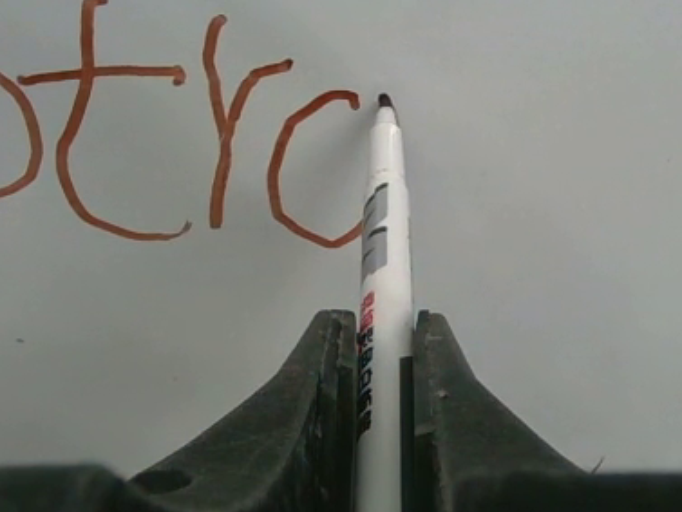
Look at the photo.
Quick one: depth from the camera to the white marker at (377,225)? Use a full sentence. Along the camera's viewing axis, the white marker at (377,225) is 16cm out.
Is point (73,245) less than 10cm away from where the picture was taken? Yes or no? No.
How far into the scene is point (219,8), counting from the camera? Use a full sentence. Judging by eye, point (219,8) is 18cm from the camera.
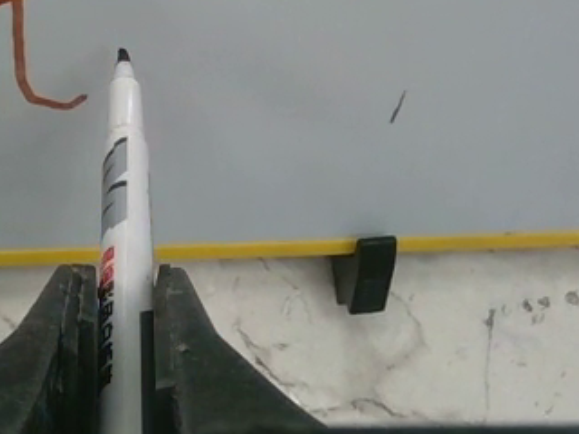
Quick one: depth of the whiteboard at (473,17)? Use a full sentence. Along the camera's viewing axis, the whiteboard at (473,17) is 23cm out.
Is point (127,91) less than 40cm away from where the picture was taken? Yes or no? Yes.
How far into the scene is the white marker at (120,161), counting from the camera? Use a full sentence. Judging by eye, the white marker at (120,161) is 16cm from the camera.
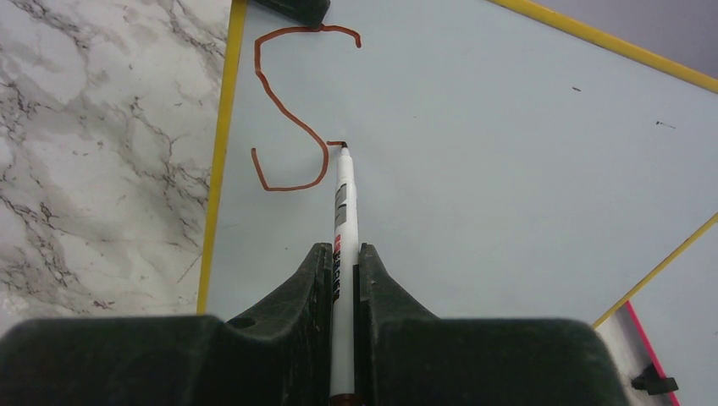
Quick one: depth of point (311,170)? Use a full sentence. Along the camera's viewing axis, point (311,170) is 21cm out.
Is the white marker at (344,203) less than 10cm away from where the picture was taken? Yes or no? No.
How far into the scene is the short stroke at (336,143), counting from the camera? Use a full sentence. Judging by eye, the short stroke at (336,143) is 20cm from the camera.
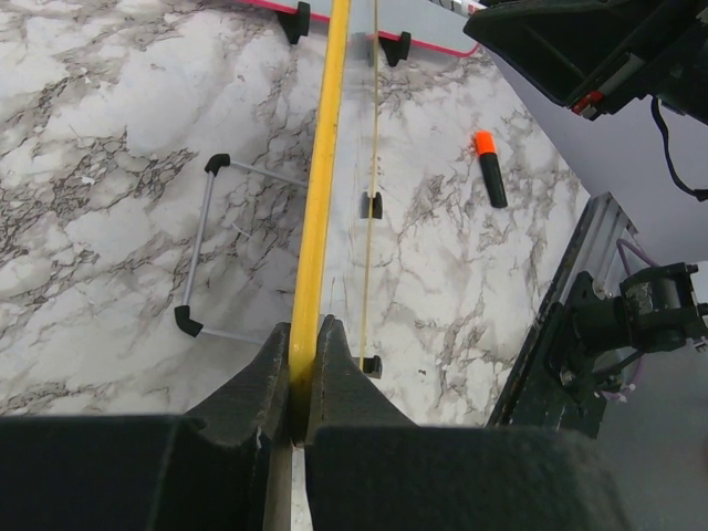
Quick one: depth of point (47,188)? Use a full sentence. Along the camera's viewing axis, point (47,188) is 31cm out.
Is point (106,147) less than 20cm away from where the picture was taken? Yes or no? No.
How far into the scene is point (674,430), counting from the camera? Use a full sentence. Judging by eye, point (674,430) is 70cm from the camera.
